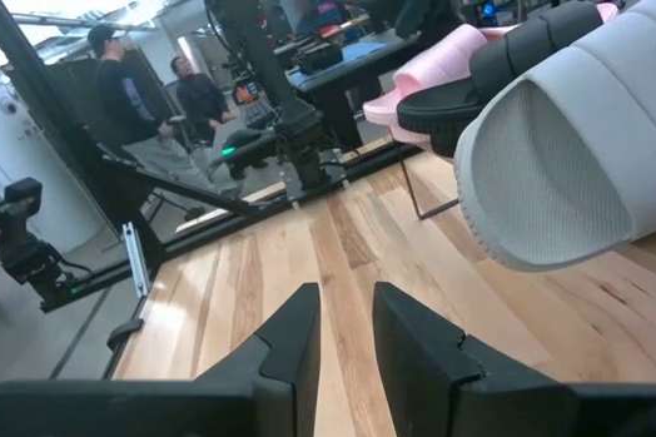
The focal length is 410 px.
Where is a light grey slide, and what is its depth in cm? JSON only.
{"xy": [580, 164], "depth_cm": 19.6}
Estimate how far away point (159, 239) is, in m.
0.837
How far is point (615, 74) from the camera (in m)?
0.174
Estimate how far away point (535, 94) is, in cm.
20.2
